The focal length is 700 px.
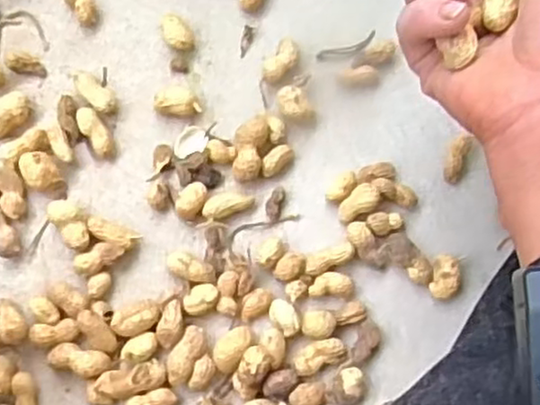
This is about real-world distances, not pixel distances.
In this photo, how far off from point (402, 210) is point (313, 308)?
0.075 meters

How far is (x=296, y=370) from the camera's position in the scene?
1.223ft

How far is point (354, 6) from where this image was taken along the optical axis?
413mm

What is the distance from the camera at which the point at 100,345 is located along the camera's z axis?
1.190 ft

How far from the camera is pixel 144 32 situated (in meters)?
0.400

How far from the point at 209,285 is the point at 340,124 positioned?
119 mm

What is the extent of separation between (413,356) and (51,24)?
275 mm

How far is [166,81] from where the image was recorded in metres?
0.397

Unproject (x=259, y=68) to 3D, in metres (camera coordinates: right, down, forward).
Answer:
(-0.006, -0.076, 0.402)

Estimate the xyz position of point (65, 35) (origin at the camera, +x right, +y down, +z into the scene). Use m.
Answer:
(-0.115, -0.094, 0.396)

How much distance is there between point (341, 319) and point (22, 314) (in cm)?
17.0

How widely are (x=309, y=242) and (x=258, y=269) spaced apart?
0.034 m

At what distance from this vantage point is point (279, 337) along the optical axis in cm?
37.3

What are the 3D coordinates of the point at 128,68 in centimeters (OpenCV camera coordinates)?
(-8.0, -7.5, 39.7)

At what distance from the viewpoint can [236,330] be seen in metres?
0.373

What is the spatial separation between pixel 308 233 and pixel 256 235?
0.030m

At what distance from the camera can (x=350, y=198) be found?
1.269 feet

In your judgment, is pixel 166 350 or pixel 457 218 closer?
pixel 166 350

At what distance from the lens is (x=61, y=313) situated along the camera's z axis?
0.365m

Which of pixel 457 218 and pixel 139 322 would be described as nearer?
pixel 139 322
